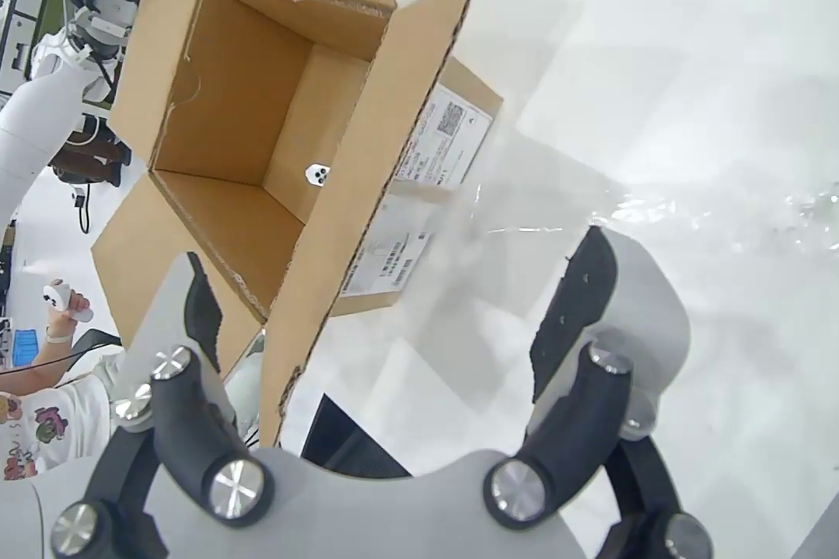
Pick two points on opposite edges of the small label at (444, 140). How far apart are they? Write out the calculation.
Real size ≈ 7.4 cm
Edges: (423, 184), (465, 100)
Size in the image = sqrt((465 - 423)^2 + (184 - 100)^2) = 94 px
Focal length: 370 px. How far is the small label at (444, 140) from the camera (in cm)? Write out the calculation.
Distance = focal length * real size / size in the image = 370 * 7.4 / 94 = 29.1 cm
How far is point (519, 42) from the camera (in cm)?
32.6
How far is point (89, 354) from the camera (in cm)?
103.6
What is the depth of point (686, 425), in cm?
23.7
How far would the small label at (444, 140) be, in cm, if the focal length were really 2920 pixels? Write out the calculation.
Distance = focal length * real size / size in the image = 2920 * 7.4 / 94 = 229.9 cm
